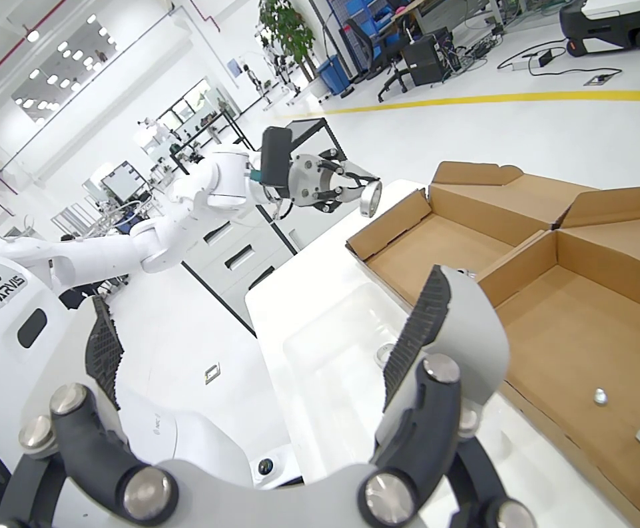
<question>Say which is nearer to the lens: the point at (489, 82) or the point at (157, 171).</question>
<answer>Pretty sure it's the point at (489, 82).</answer>
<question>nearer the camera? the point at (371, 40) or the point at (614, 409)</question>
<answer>Looks like the point at (614, 409).</answer>
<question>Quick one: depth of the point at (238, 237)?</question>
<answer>Depth: 3.7 feet.</answer>
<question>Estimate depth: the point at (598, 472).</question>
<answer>1.0 feet, roughly.</answer>
